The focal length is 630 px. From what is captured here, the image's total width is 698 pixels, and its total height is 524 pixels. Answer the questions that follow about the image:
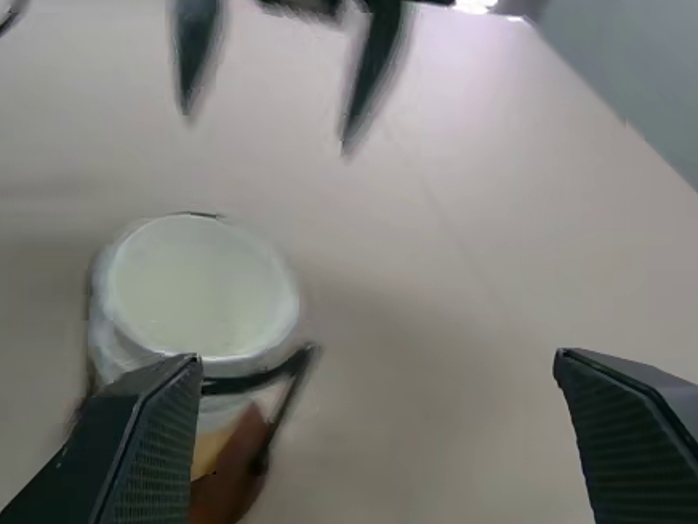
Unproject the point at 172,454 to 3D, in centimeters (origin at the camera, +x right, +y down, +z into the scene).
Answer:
(-2.4, 2.6, 8.4)

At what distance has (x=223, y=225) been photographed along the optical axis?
249 millimetres

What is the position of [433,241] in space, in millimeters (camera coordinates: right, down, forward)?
(68, -16, 525)

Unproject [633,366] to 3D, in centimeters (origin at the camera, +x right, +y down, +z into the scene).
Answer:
(4.0, 1.5, 9.0)

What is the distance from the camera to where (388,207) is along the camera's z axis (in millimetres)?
532

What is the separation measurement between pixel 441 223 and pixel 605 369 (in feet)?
1.507

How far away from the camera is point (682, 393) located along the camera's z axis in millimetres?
79

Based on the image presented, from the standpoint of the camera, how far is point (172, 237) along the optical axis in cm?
23.9

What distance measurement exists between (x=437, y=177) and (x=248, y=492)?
0.366 m

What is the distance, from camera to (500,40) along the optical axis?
909 mm

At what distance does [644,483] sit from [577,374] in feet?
0.080

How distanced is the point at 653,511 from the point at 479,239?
0.483m

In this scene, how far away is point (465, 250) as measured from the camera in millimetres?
532

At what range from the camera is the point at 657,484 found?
7.5 cm

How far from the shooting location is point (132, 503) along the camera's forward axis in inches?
2.59

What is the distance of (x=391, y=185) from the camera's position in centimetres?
55.3

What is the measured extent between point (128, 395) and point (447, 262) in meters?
0.447

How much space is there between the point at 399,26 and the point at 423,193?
358 millimetres
